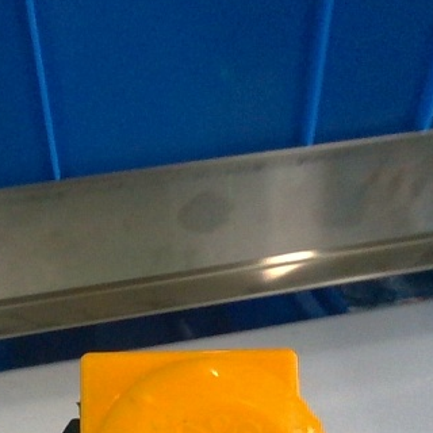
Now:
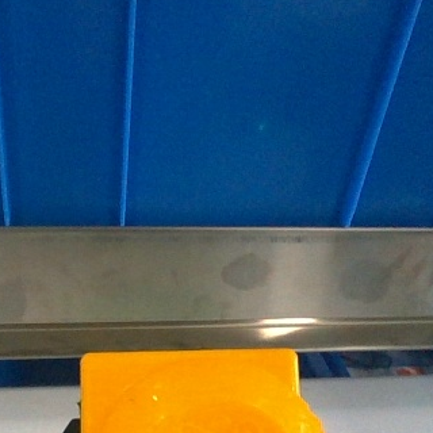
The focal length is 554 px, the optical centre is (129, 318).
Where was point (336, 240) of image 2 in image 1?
[299, 162]
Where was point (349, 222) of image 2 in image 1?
[312, 139]
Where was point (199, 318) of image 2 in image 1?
[163, 271]
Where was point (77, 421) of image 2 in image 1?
on the gripper
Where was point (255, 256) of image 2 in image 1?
[211, 193]
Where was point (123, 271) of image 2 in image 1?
[69, 230]
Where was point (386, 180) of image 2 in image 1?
[346, 85]
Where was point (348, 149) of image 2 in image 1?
[297, 54]
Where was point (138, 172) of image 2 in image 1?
[64, 115]
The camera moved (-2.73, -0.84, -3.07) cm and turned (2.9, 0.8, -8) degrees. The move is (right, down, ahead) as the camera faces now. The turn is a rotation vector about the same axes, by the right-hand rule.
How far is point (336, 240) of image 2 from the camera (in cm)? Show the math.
In image 1: (299, 162)
Lens distortion: small
Corrected for the turn = (299, 162) rotated by (-2.9, -0.8, 8) degrees = (306, 216)
Disparity in x = 306 - 336 = -30 px
Pixels from centre = 306 - 129 = 177 px
Depth = (focal length * move right - pixels from centre * move ahead) / disparity = (554 * (-2.73) - 177 * (-3.07)) / (-30) = (-1512.42 - (-543.39)) / (-30) = -969.03 / (-30) = 32.3 cm
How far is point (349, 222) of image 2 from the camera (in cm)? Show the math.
In image 1: (312, 139)
Lens distortion: small
Corrected for the turn = (312, 139) rotated by (-2.9, -0.8, 8) degrees = (322, 196)
Disparity in x = 322 - 349 = -27 px
Pixels from centre = 322 - 129 = 193 px
Depth = (focal length * move right - pixels from centre * move ahead) / disparity = (554 * (-2.73) - 193 * (-3.07)) / (-27) = (-1512.42 - (-592.51)) / (-27) = -919.91 / (-27) = 34.1 cm
